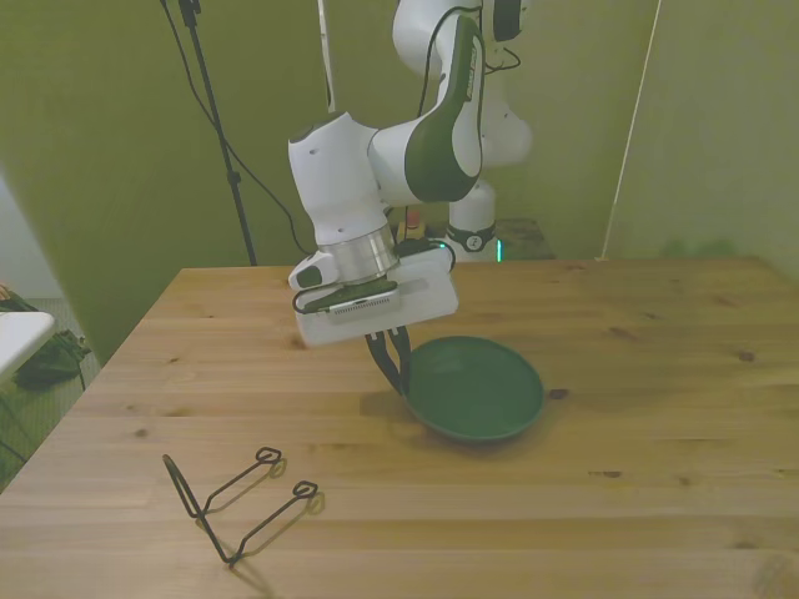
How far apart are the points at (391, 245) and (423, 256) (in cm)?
4.0
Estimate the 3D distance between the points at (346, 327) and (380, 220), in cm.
14.1
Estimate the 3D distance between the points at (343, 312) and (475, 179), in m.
0.219
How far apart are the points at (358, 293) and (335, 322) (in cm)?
4.8
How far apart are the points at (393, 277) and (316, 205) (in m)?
0.122
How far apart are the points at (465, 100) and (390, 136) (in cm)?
9.2
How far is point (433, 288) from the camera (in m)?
0.570
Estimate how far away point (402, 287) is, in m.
0.574
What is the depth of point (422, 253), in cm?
56.9
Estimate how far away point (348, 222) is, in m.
0.524
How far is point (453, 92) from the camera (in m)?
0.538
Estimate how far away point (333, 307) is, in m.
0.590
